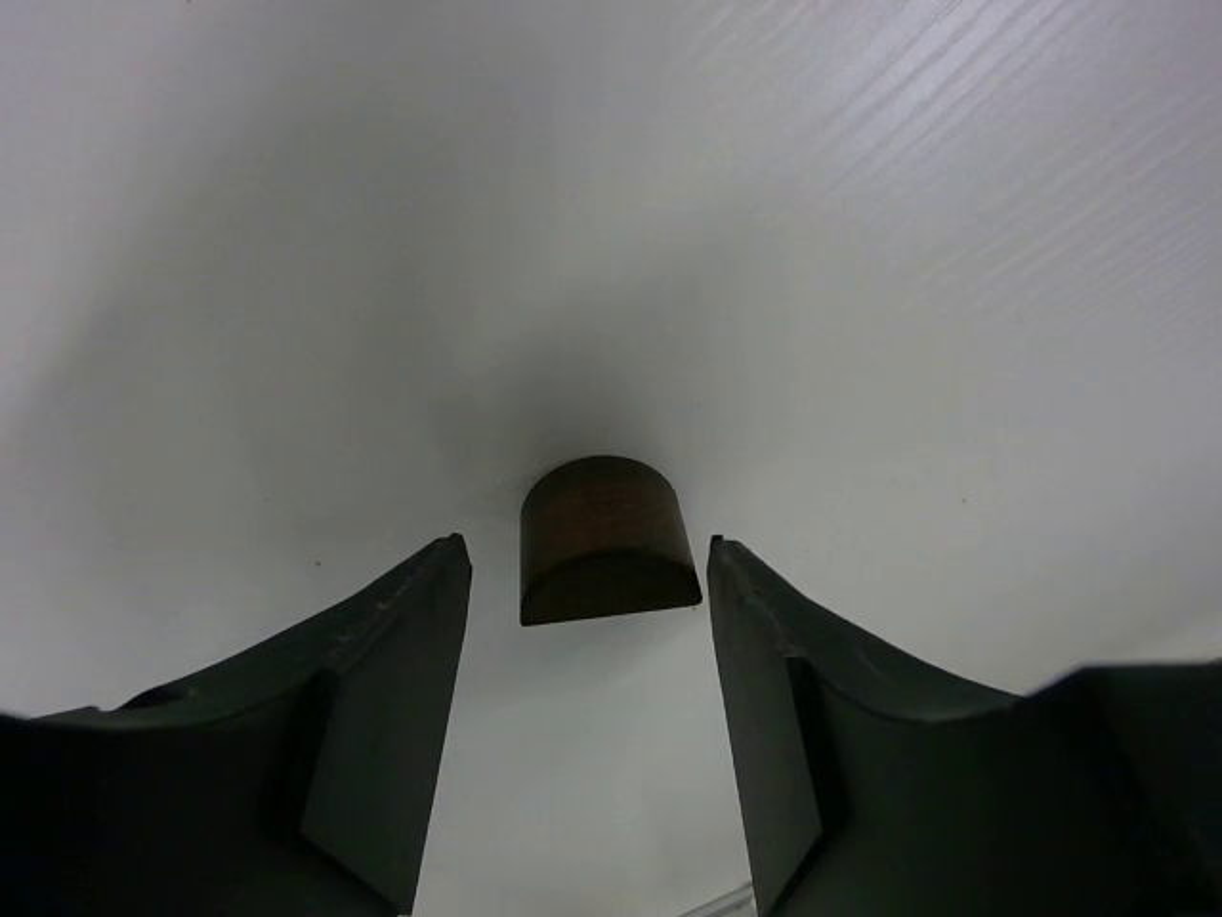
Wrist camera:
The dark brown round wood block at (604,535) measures 3.1 centimeters across.
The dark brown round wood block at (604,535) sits 13.3 centimeters from the camera.
